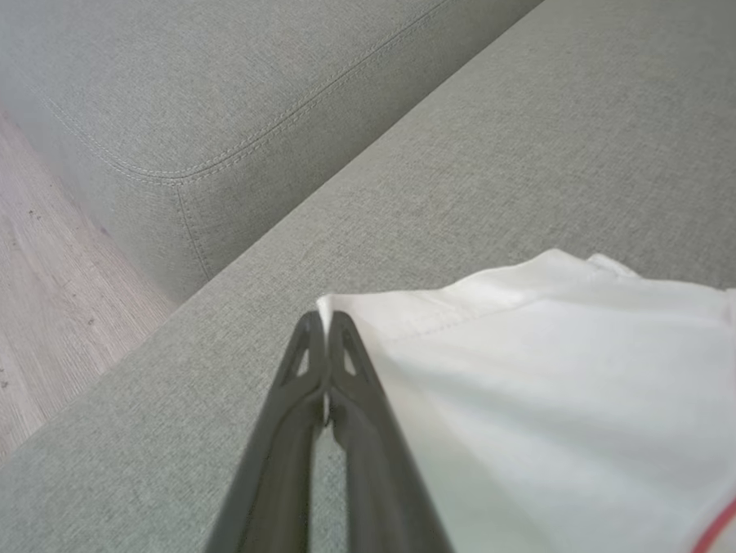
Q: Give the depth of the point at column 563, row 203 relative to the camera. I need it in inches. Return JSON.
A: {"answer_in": 7}
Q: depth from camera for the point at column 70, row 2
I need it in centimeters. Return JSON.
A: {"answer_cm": 41}
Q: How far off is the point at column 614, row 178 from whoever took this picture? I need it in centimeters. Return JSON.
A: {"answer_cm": 19}
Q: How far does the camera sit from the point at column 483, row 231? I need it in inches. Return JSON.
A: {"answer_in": 7}
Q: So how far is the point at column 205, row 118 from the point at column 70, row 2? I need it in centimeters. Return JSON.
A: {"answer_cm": 29}
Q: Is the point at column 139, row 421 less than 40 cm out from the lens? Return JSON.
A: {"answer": true}
